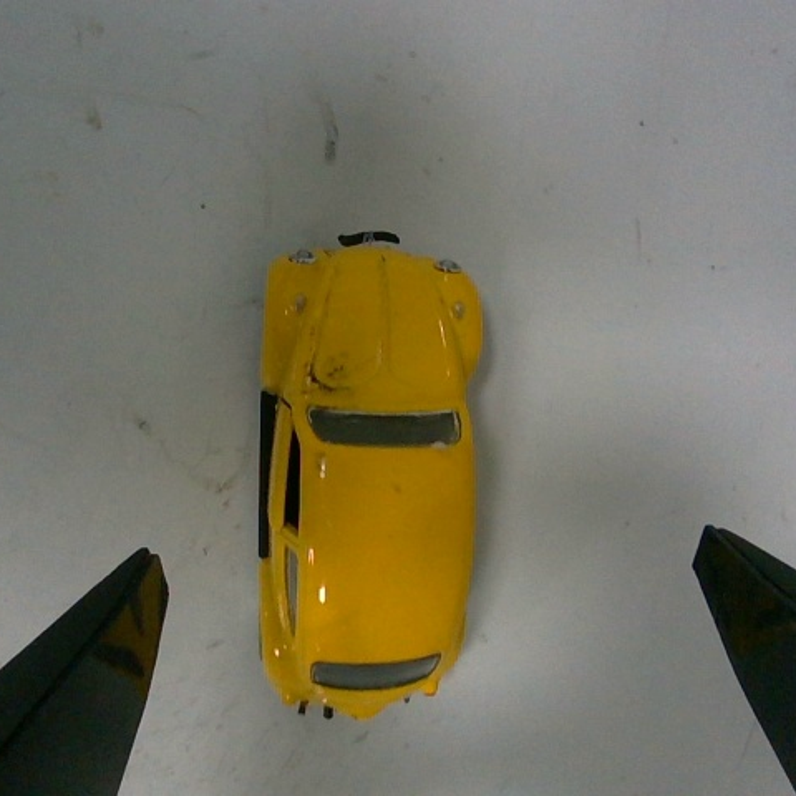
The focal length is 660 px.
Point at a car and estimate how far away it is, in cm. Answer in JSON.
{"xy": [372, 324], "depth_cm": 12.7}
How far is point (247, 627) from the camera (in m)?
0.154
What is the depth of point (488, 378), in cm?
16.6
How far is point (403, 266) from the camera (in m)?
0.133
